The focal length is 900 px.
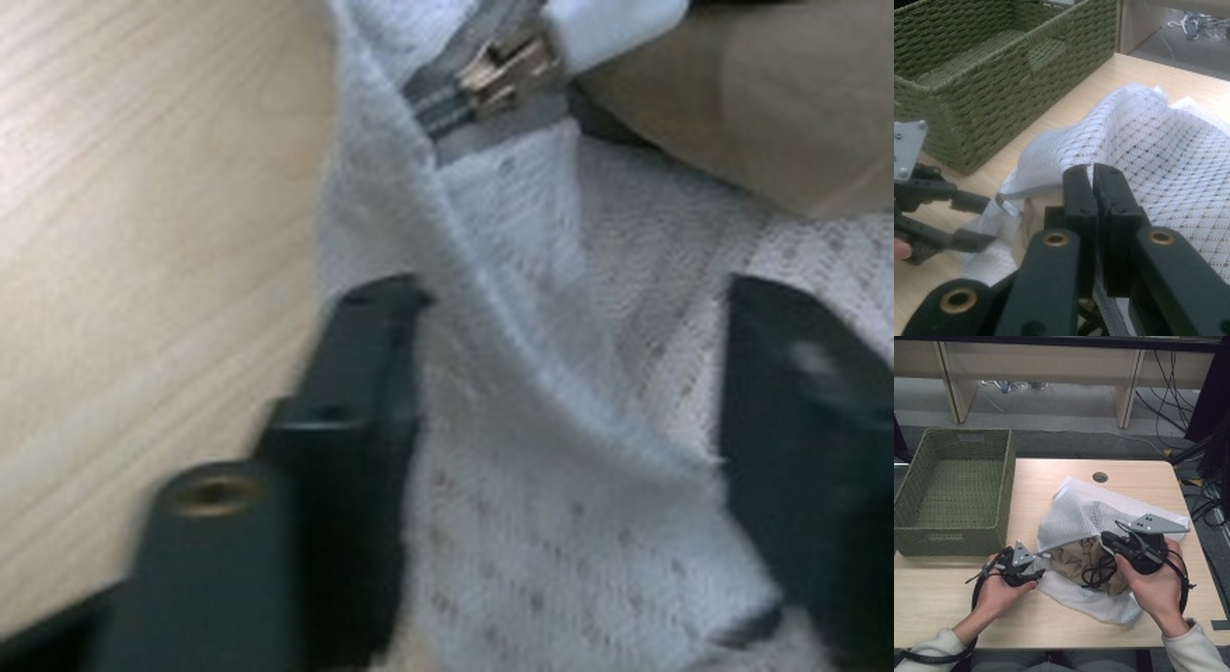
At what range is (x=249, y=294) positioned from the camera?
14.0 cm

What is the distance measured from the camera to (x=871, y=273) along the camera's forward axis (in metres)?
0.119

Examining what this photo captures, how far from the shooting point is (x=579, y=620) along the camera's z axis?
0.363 feet

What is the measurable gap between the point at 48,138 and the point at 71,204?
0.055ft

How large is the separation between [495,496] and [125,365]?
2.52 inches

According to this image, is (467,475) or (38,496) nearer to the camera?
(467,475)

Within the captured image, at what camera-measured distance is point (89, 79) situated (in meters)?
0.165

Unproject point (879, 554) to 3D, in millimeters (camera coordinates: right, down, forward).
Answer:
(34, 17, 70)

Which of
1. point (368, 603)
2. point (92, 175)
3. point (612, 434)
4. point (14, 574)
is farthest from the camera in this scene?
point (92, 175)

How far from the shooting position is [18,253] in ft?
0.486

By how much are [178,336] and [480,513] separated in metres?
0.059

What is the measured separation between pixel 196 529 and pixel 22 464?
0.077 meters

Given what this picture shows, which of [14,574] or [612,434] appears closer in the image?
[612,434]

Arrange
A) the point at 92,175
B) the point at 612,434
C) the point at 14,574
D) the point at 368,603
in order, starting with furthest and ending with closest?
1. the point at 92,175
2. the point at 14,574
3. the point at 612,434
4. the point at 368,603

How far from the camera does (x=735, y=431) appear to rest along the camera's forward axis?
0.295 ft

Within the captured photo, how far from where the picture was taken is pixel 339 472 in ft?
0.239

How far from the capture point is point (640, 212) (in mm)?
122

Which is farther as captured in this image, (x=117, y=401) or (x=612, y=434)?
(x=117, y=401)

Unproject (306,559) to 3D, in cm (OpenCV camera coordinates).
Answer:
(-1.1, 1.8, 7.5)

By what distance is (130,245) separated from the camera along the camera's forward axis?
5.76 inches

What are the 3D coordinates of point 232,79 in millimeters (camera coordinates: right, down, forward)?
(-38, -46, 162)

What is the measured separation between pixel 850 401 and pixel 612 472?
3.5 cm

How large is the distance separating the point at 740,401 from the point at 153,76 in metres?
0.125
